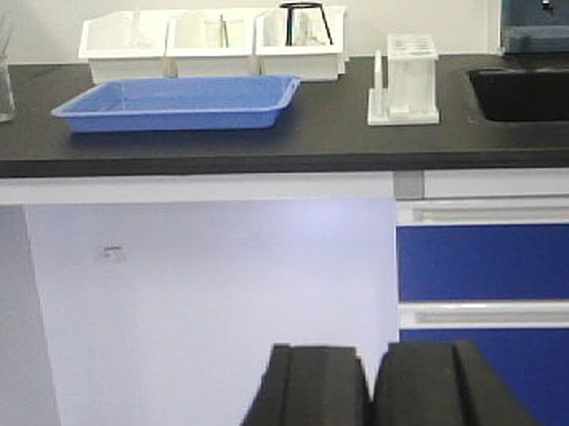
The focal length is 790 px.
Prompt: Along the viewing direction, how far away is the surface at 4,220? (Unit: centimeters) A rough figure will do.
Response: approximately 140 centimeters

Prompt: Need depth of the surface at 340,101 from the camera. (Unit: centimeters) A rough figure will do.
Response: approximately 124 centimeters

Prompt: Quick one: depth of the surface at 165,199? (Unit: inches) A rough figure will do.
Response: approximately 41 inches

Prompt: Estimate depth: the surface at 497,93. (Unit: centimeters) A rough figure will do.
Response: approximately 142 centimeters

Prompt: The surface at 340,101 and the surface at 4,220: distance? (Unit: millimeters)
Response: approximately 610 millimeters

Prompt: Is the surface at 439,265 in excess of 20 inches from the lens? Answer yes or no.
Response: yes

